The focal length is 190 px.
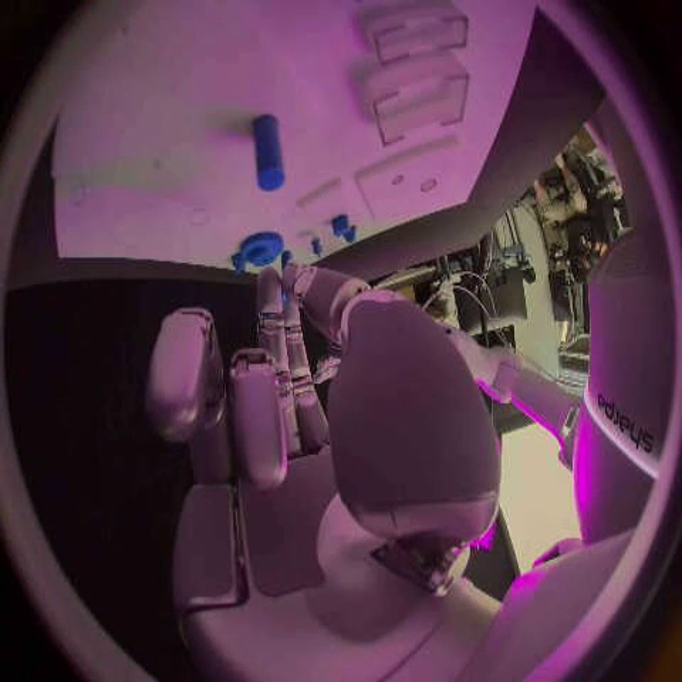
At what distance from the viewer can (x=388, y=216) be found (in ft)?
0.871

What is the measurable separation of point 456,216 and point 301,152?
33.6 centimetres

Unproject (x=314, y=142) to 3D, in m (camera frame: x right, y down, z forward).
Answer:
(-0.018, -0.125, 0.121)

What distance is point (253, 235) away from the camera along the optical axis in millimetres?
218

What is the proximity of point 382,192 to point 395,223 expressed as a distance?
0.352 ft

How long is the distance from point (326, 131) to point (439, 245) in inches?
18.76

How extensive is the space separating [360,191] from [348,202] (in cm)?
2.1

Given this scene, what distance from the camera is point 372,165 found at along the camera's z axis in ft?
0.517

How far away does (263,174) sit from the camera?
8.2cm

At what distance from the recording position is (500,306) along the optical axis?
1.108m

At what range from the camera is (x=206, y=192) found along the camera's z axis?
12.4 cm

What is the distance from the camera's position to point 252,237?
0.218 m

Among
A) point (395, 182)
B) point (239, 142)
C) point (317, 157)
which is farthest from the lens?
point (395, 182)

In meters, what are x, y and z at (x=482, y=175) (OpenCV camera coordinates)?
(0.206, -0.186, 0.187)

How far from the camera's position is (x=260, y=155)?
82mm

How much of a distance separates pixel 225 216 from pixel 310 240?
0.471ft

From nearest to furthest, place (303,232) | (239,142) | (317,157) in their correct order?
(239,142)
(317,157)
(303,232)

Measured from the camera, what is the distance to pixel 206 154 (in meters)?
0.092

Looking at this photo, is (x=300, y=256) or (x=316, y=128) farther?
(x=300, y=256)

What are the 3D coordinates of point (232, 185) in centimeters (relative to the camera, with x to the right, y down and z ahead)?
(-9.1, -10.7, 13.1)

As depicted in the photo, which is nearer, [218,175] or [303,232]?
[218,175]

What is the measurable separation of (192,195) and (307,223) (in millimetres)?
147
